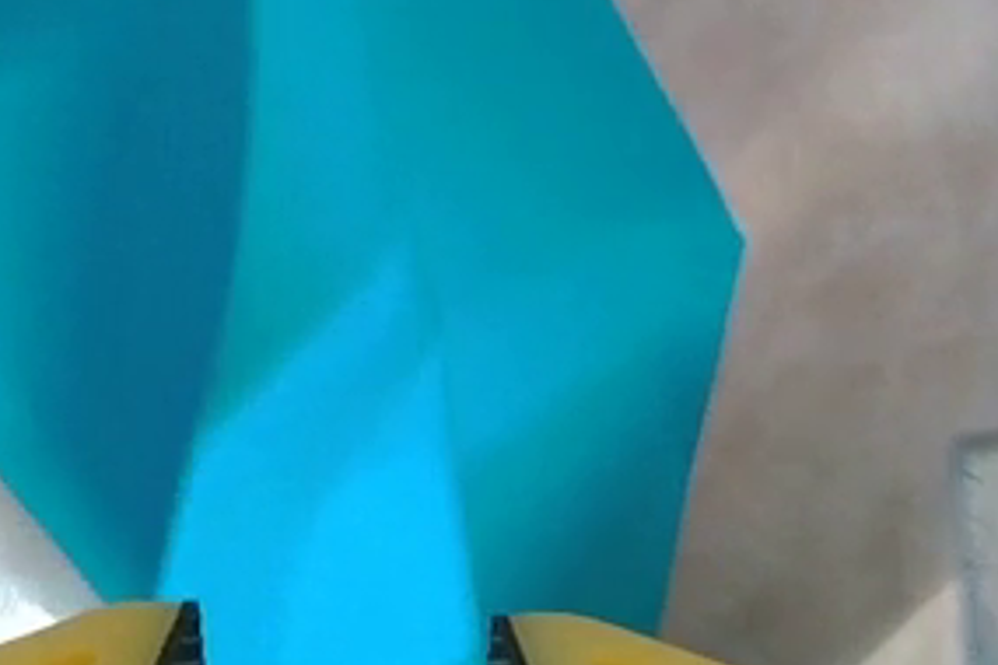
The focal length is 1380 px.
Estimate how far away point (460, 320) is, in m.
0.176
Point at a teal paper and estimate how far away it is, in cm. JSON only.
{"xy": [257, 169], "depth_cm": 15.6}
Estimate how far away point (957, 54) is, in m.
0.223
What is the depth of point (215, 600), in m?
0.162
